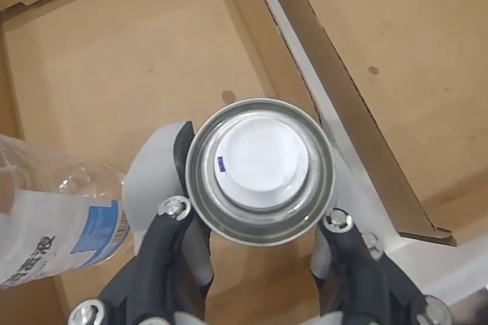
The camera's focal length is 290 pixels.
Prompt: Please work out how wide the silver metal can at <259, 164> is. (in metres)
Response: 0.050 metres

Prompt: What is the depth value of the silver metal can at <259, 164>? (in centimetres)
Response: 9.3 centimetres

